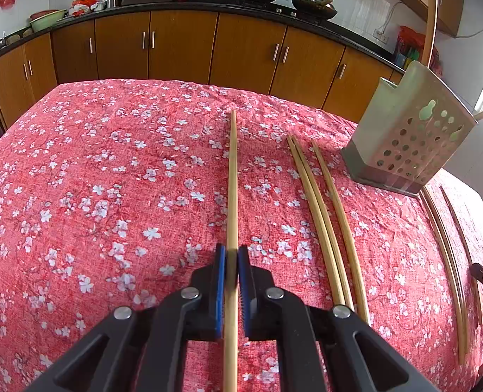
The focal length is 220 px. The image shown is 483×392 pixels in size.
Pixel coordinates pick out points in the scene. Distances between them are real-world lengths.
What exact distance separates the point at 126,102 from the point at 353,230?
0.932 ft

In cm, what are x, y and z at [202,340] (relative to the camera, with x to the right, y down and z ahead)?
(-1.3, 5.2, 6.4)

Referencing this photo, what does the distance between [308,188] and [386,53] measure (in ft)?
7.168

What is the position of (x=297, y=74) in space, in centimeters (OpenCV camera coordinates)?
(35.0, -74.0, 114.3)

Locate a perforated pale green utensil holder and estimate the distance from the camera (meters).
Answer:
(407, 139), 0.163 meters

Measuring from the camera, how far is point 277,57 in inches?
41.91

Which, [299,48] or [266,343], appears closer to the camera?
[266,343]

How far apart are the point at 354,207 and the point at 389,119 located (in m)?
0.091

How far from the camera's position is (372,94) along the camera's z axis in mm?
1194

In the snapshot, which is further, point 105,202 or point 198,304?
point 105,202

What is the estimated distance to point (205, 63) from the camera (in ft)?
3.544

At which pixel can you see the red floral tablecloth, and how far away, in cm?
(90, 199), 13.2 cm

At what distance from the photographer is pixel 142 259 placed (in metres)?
0.116

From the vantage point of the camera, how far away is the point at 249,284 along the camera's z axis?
8.5cm

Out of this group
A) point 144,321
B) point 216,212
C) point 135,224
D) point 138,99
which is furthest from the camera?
point 138,99

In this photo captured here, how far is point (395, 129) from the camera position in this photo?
0.157m

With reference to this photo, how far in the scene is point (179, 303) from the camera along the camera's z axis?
69 mm

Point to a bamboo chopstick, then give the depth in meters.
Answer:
(232, 181), 0.166 meters

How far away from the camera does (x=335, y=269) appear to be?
132 millimetres

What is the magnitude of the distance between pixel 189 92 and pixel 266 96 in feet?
0.360
